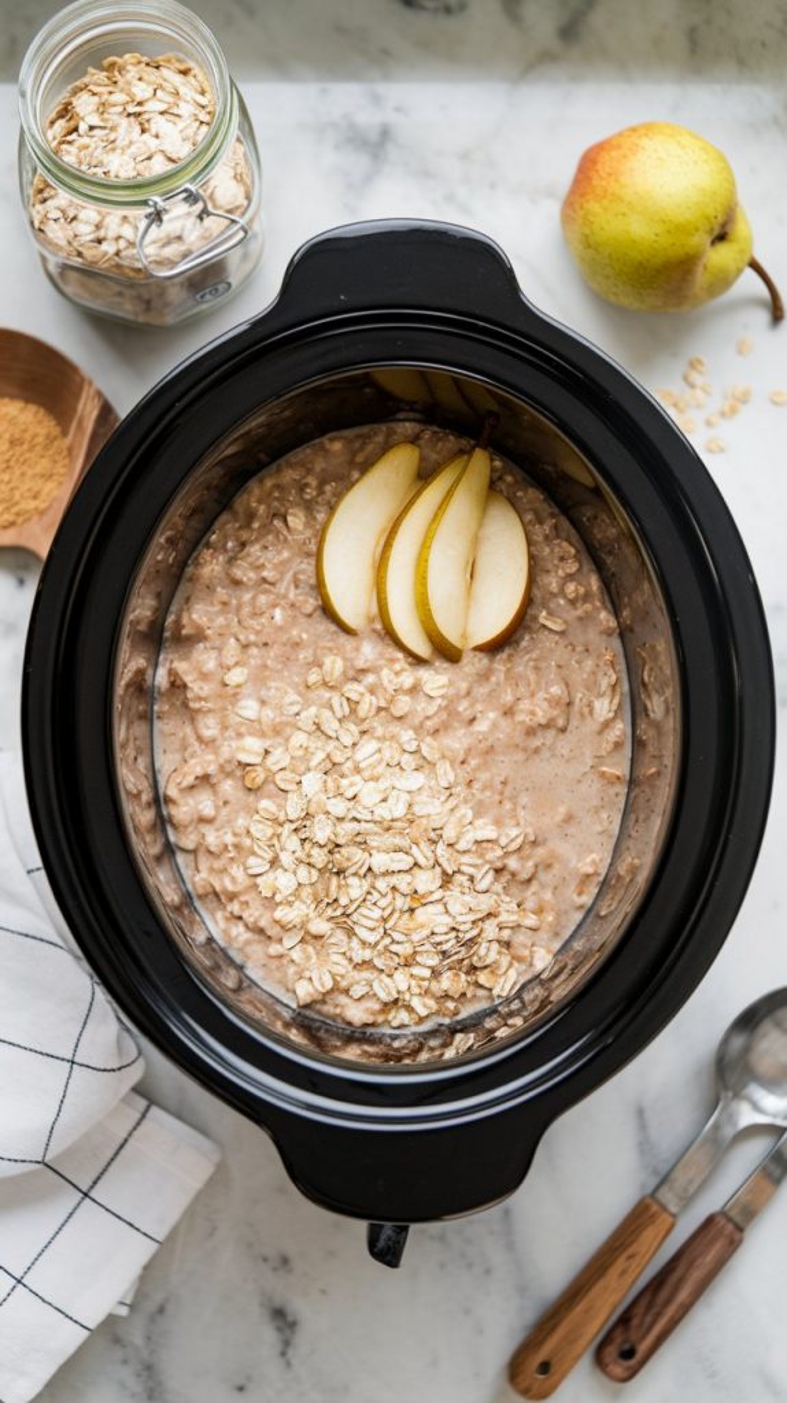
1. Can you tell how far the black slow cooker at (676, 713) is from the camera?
Approx. 775 mm.
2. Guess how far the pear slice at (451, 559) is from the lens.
Approx. 837 mm.
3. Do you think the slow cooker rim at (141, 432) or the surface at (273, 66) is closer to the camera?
The slow cooker rim at (141, 432).
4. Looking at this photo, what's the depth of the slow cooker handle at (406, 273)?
Approx. 771 mm.
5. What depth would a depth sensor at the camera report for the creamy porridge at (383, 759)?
Approx. 838 mm.
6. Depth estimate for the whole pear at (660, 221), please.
Approx. 850 mm.
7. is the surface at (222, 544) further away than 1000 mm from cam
No.
